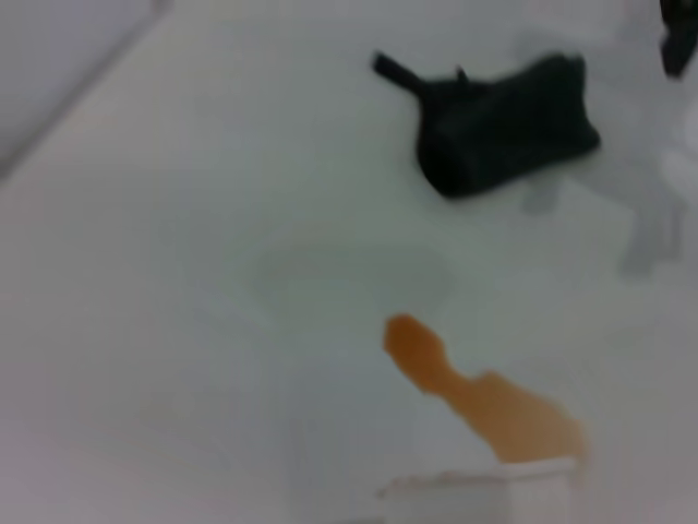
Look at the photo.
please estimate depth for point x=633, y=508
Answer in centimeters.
27.8
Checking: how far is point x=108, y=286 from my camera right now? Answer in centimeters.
34.2
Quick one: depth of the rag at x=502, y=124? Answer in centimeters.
39.3
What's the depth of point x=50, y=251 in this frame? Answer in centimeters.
35.5
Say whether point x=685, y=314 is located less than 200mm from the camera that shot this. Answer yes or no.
No.
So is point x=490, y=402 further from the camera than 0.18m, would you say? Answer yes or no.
Yes.
